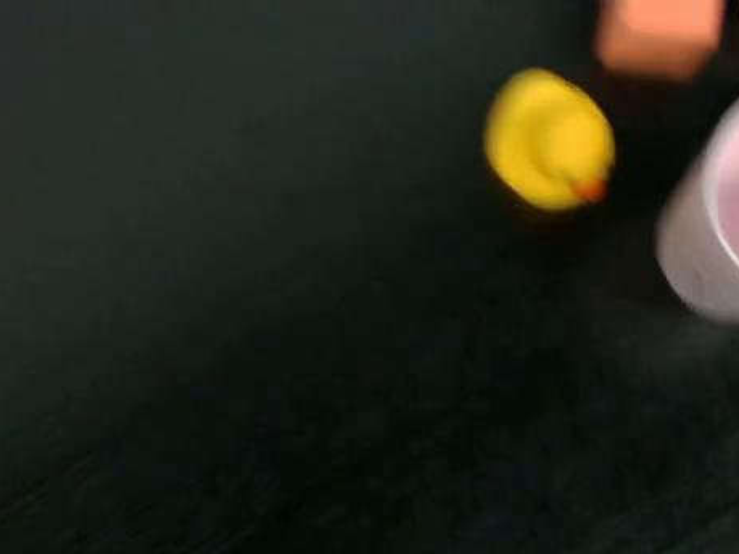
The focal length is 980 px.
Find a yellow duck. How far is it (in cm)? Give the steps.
Location: (549, 144)
Opposite edges: (509, 185), (592, 102)
Size in the image = sqrt((592 - 509)^2 + (185 - 102)^2) = 117 px
Actual size: about 5.1 cm
Depth = focal length * actual size / size in the image = 980 * 5.1 / 117 = 42.7 cm
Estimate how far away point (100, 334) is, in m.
0.421
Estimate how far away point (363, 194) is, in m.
0.437
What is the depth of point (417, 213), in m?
0.435
